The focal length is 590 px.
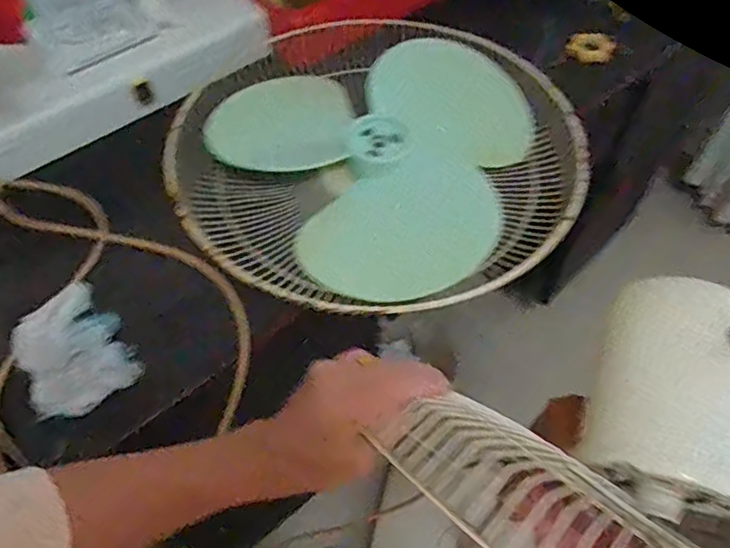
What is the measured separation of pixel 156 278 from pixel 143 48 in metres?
0.348

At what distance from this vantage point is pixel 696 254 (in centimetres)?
171.4

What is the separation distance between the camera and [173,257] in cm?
57.1

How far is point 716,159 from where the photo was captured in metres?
1.569

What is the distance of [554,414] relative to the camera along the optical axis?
2.032 ft

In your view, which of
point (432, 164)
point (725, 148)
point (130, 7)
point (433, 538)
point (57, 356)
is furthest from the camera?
point (725, 148)

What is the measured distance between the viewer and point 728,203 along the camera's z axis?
5.181 ft

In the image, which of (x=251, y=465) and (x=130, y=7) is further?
(x=130, y=7)

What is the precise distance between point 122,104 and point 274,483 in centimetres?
57.0

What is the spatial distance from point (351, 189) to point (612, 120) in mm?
511

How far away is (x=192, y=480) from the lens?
1.132 feet

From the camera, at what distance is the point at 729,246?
1.689 m

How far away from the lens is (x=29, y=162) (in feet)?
2.289

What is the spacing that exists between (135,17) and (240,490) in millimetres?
665

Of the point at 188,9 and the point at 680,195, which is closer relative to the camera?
the point at 188,9

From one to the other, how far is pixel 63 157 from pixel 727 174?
1576mm

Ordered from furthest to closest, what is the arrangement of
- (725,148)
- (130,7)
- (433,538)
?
(725,148) > (433,538) > (130,7)

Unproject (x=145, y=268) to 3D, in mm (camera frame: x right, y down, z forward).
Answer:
(-219, -6, 584)

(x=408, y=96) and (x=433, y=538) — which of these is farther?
(x=433, y=538)

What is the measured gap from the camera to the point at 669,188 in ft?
5.490

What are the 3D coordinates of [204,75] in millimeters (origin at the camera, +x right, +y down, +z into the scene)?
(-208, -257, 761)

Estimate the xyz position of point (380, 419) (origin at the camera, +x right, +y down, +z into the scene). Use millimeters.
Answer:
(9, 82, 334)

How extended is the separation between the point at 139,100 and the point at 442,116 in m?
0.384
